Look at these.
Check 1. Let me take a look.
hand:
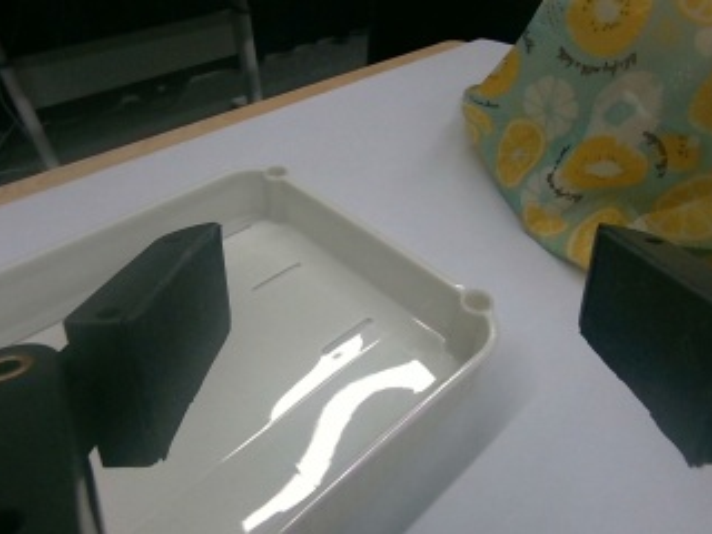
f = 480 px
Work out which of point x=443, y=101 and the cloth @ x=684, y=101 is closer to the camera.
The cloth @ x=684, y=101 is closer to the camera.
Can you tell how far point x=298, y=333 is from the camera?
10 inches or so.
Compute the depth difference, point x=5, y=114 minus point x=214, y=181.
Estimated 55 inches.
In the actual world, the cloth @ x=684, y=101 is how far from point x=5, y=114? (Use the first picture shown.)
Best guess: 81 inches.
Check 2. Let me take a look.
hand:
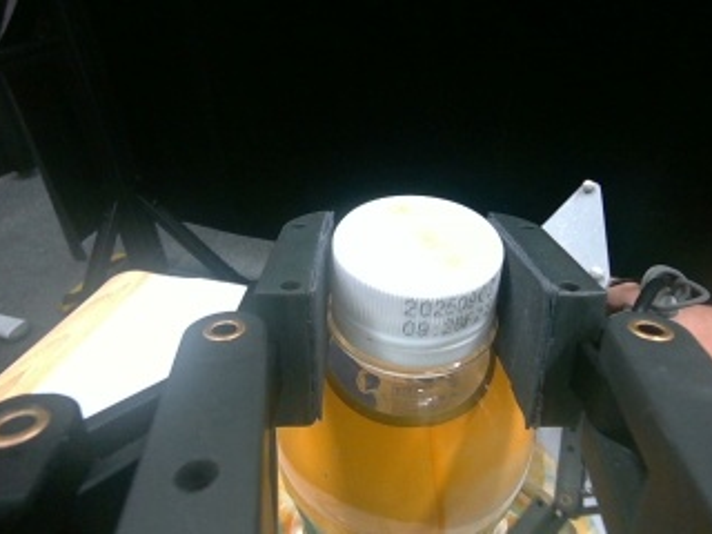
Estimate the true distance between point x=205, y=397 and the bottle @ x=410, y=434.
Estimated: 2 inches.
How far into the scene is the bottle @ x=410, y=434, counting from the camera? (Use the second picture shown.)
Roughly 4 inches from the viewpoint.
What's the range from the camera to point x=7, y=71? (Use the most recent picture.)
Maybe 43 inches.
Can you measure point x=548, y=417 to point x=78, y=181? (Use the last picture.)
The distance is about 59 inches.
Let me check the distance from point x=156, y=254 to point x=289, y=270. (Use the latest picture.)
Close to 64 inches.
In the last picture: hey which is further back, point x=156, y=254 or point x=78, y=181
My answer is point x=156, y=254.
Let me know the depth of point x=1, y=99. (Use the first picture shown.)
Around 63 inches.
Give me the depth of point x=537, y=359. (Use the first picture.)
Depth: 10 inches.
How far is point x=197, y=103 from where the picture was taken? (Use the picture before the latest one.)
Its depth is about 81 inches.
